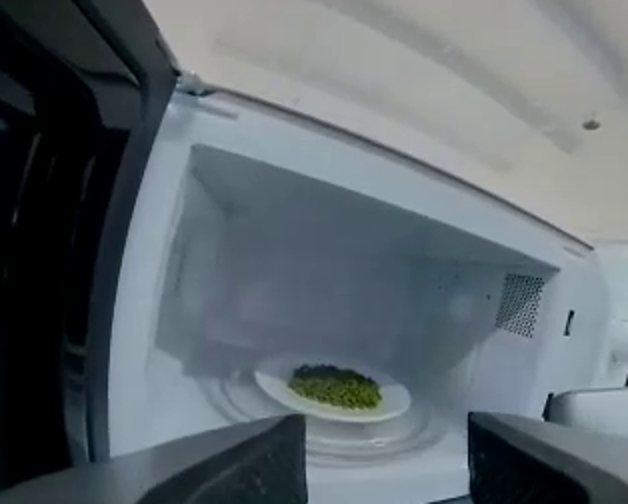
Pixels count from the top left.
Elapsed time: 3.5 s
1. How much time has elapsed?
3.5 seconds
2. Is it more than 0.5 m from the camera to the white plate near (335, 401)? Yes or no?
no
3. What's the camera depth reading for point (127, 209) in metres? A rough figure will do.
0.13 m
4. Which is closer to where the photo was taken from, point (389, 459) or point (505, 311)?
point (389, 459)
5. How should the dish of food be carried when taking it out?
Keep it level and move slowly.
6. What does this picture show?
It shows a gripper in front of an open microwave with a plate of green food inside.
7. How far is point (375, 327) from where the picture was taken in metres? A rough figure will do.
0.45 m
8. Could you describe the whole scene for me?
The view looks into an open microwave with a pale interior and a dark door swung out to the left. A white plate holding a pile of small green pieces that look like peas sits on the glass turntable. Two dark gripper fingers reach in from the bottom of the view.
